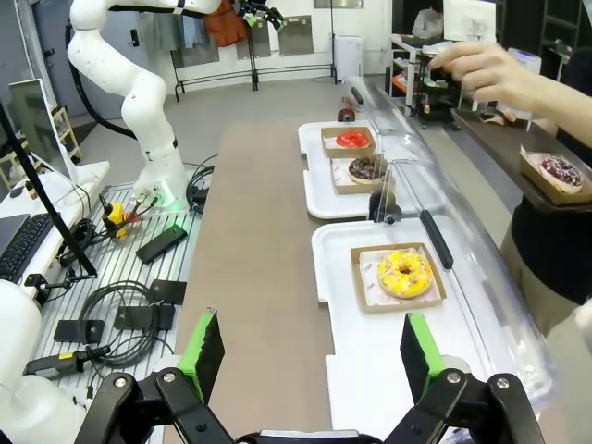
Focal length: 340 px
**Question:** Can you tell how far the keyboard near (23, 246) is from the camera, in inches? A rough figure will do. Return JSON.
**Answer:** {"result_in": 33}

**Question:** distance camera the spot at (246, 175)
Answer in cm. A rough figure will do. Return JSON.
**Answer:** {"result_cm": 86}

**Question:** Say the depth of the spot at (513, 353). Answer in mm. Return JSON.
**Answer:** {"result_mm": 269}

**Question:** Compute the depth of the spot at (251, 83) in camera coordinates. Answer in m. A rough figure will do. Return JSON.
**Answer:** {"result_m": 4.20}

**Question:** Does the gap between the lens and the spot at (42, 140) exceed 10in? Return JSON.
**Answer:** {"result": true}

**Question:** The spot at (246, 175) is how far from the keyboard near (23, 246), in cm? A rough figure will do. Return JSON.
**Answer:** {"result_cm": 78}

